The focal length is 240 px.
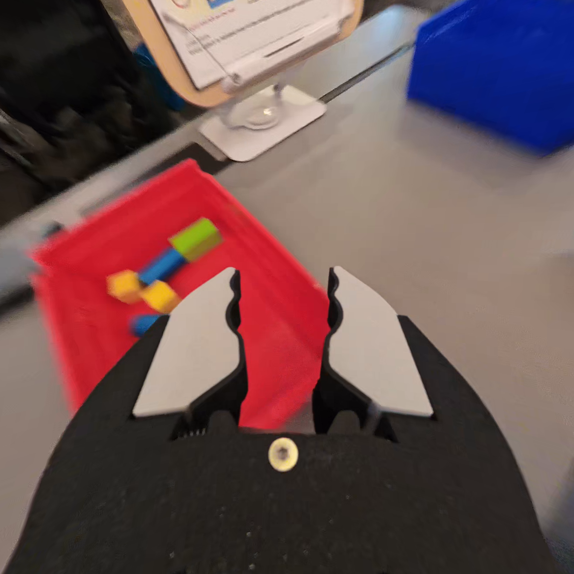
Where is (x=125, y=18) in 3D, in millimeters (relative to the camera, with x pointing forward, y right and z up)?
(2557, -1719, 2846)

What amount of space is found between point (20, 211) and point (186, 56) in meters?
1.932

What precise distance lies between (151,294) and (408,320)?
30.7 cm

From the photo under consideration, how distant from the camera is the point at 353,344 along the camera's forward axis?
0.259 ft

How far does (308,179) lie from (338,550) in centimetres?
43.4

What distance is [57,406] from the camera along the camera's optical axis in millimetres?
294

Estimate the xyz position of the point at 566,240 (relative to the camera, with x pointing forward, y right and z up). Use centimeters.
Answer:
(31.1, 36.0, 6.0)

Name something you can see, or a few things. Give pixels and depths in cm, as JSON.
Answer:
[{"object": "white printed sheet", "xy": [248, 40], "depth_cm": 31.9}, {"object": "tan wooden tilted stand", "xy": [161, 56], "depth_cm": 28.7}]

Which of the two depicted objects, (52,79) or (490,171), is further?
(52,79)

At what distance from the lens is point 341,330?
0.278 feet

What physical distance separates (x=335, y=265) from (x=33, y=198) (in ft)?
6.729

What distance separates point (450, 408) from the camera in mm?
61

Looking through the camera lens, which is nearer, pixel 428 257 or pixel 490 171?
pixel 428 257

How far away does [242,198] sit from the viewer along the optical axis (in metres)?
0.407

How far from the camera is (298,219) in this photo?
1.227 ft

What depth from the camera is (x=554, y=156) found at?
37.3cm

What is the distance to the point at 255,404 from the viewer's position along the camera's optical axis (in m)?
0.267

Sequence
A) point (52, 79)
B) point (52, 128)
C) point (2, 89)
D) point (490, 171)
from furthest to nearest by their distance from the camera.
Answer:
point (52, 128) → point (52, 79) → point (2, 89) → point (490, 171)
